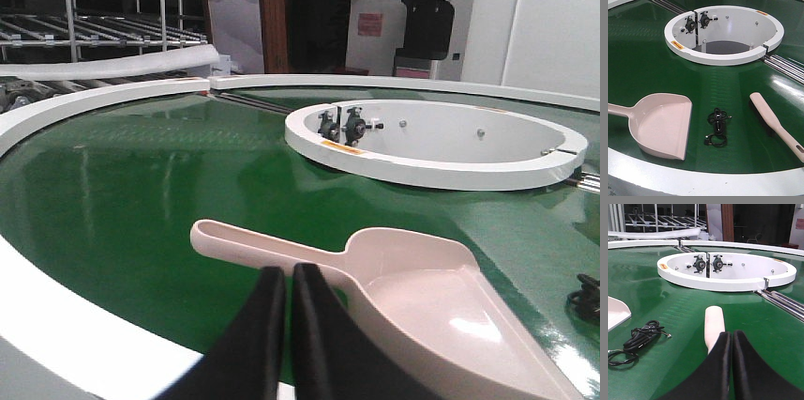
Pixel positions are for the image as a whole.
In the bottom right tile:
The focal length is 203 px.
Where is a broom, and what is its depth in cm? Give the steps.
Position in the image: (714, 322)
Endpoints: (704, 330), (725, 330)
Size in pixels = 725 − 704 = 21 px
True size ≈ 3.8 cm
Depth = focal length × true size ÷ size in pixels = 203 × 3.8 ÷ 21 = 36.7 cm
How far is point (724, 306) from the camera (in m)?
0.60
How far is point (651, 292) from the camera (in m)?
0.66
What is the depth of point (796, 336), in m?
0.48
